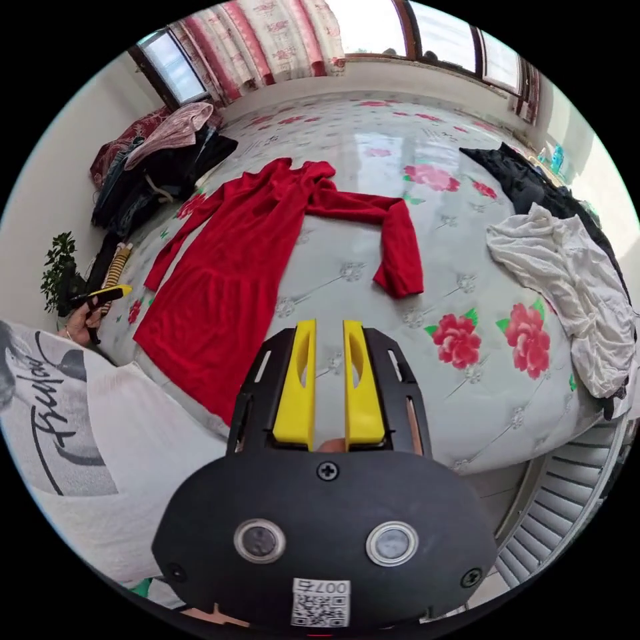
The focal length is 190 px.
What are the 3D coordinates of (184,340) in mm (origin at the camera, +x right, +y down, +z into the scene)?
(-368, 41, 429)

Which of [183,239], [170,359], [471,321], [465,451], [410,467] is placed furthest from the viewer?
[183,239]

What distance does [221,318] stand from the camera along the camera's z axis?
0.422m

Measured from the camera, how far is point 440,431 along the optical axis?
27.7 cm

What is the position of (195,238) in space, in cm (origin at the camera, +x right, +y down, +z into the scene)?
(-48.4, -33.8, 58.5)

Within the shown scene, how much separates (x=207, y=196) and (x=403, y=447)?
110.5 centimetres

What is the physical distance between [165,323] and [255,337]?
359 mm

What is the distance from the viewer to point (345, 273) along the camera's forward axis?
40.6 centimetres

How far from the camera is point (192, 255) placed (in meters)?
0.533

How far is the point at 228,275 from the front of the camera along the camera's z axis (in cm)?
46.1

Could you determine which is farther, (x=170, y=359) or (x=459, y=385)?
(x=170, y=359)

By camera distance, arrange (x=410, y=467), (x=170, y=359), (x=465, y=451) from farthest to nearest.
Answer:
(x=170, y=359), (x=465, y=451), (x=410, y=467)

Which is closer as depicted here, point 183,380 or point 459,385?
point 459,385

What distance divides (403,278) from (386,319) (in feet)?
0.304

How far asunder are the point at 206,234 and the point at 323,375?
62.2 centimetres

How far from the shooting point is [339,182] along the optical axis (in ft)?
1.701

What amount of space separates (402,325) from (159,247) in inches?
41.90

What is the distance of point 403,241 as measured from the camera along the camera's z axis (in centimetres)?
38.5

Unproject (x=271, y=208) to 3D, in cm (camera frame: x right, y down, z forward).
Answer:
(-15.5, -37.9, 52.5)

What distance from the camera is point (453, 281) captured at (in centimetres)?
35.7

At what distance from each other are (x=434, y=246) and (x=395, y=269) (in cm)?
15.2

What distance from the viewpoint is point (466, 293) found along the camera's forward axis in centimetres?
34.3

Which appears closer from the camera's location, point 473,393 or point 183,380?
point 473,393
